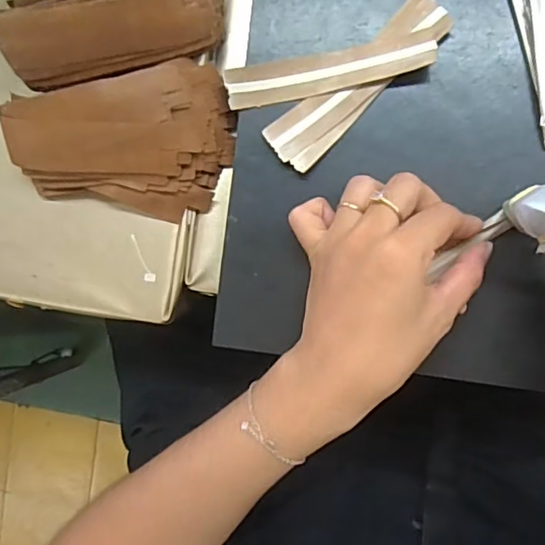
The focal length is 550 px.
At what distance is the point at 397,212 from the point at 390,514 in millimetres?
222

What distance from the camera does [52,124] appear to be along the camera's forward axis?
0.332 meters

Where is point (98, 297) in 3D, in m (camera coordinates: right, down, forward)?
(-0.118, 0.017, 0.372)

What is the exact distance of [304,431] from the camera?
27.7cm

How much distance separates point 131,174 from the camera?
0.340 metres

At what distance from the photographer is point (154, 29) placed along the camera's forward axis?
32.4 centimetres

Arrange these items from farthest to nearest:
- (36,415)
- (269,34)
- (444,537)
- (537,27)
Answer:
(36,415), (444,537), (269,34), (537,27)

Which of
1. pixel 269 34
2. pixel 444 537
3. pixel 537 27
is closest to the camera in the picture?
pixel 537 27

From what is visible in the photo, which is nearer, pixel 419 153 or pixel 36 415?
pixel 419 153

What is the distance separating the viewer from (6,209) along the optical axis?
1.252 ft

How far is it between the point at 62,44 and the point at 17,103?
47 mm

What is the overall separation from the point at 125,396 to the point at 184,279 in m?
0.245

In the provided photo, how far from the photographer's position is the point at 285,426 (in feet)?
0.911

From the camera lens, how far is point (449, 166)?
311mm

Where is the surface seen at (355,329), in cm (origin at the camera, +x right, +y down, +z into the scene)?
(4.0, 2.7, 26.2)

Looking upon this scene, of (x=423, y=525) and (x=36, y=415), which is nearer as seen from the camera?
(x=423, y=525)

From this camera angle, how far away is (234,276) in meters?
0.340

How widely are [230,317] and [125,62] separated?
17.1 centimetres

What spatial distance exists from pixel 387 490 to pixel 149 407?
0.253 metres

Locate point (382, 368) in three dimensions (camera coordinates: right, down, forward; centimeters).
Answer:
(5.3, 4.7, 26.6)

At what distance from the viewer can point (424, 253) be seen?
0.855 ft

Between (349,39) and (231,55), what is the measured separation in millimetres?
85

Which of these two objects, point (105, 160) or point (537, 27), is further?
point (105, 160)
